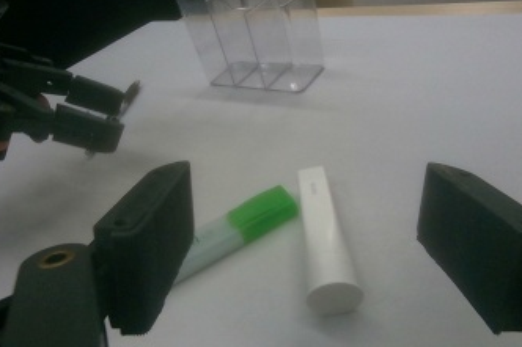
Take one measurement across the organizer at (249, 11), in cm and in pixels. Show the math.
Actual size ≈ 13.1 cm
Edges: (194, 42), (317, 26)
Size in the image = √((317 - 194)² + (42 - 26)²) = 124 px
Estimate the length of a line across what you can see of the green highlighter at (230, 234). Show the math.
Actual size ≈ 2.1 cm
Edges: (221, 218), (238, 248)
Size in the image = √((238 - 221)² + (248 - 218)²) = 34 px
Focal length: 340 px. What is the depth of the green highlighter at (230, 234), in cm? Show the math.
Distance = focal length · actual size / size in the image = 340 · 2.1 / 34 = 21.0 cm
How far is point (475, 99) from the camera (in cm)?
27.1
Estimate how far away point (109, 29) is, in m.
1.305
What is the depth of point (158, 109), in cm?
38.7
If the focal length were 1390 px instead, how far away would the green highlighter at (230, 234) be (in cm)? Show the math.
Distance = focal length · actual size / size in the image = 1390 · 2.1 / 34 = 85.9 cm
